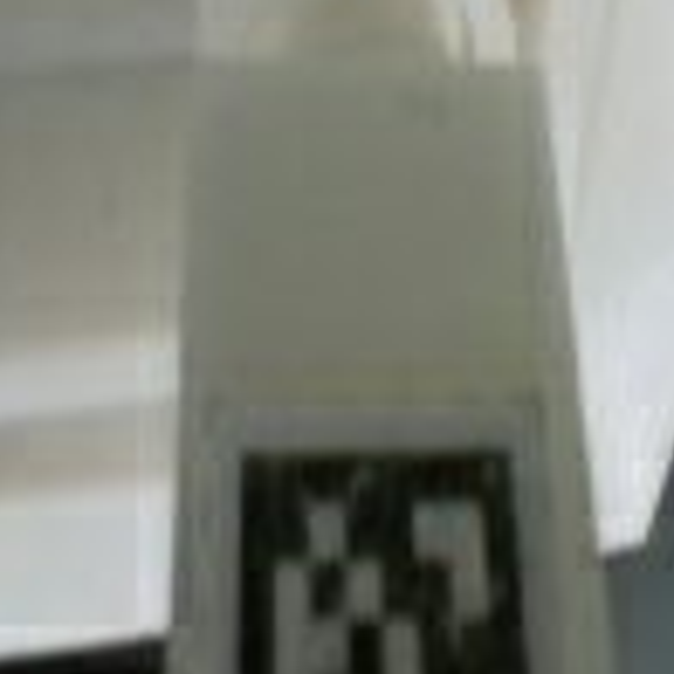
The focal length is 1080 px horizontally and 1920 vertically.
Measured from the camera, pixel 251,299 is 7.9 centimeters away.
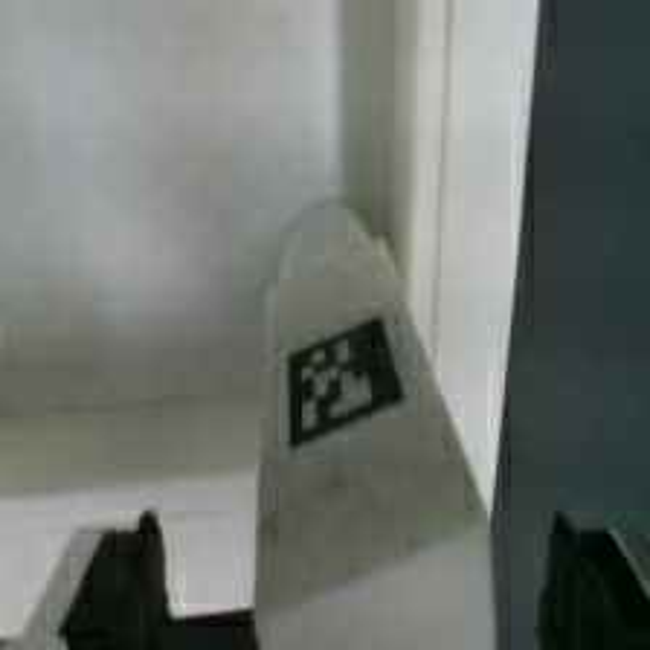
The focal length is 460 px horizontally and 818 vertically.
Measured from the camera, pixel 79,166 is 13.2 centimeters away.
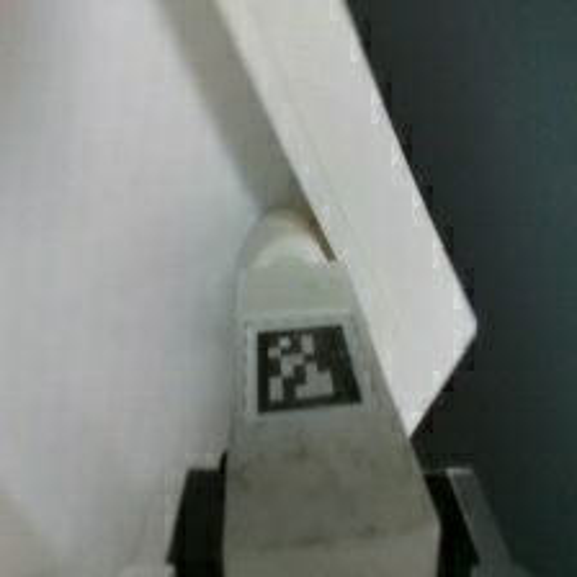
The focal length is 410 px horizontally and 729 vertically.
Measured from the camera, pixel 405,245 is 13.0 centimeters away.
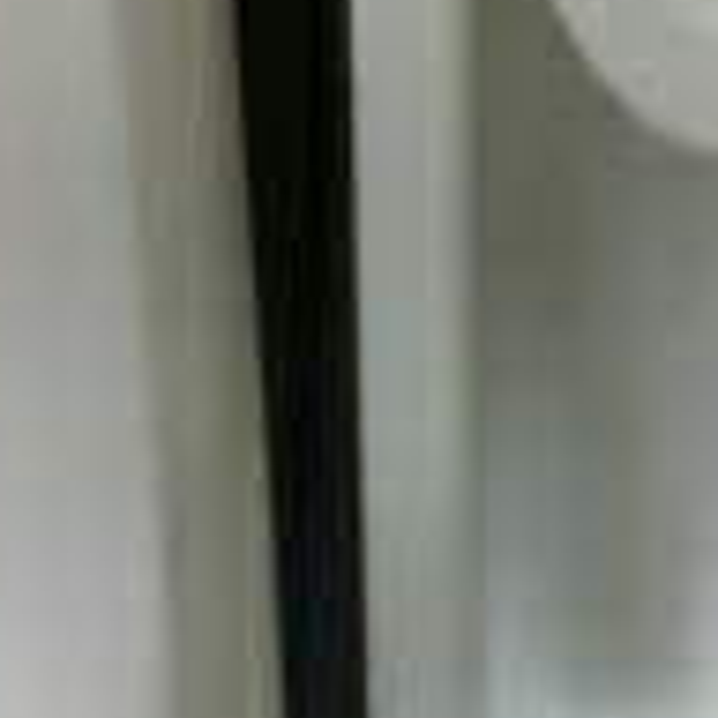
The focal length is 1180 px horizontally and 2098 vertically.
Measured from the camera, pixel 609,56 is 7.4 centimeters away.
